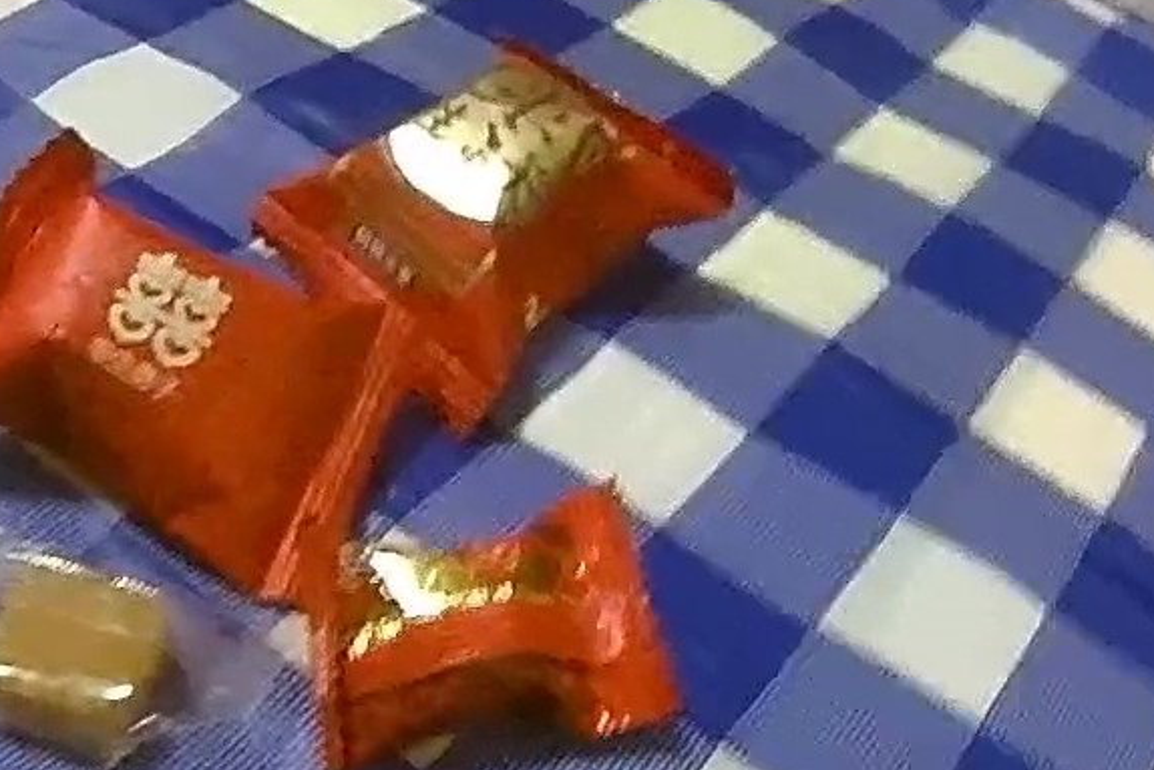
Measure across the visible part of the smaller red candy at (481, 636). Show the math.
Physical size ~ 4.4 cm
Edge pixels: (314, 670), (651, 603)
Size in the image = sqrt((651 - 314)**2 + (670 - 603)**2) = 344 px
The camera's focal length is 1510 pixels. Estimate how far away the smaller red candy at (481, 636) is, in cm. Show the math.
Depth = focal length * physical size / size in the image = 1510 * 4.4 / 344 = 19.3 cm
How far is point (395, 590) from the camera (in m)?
0.184
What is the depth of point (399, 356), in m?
0.213
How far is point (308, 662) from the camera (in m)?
0.193
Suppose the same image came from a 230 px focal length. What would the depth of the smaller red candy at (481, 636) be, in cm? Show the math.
Depth = focal length * physical size / size in the image = 230 * 4.4 / 344 = 2.9 cm
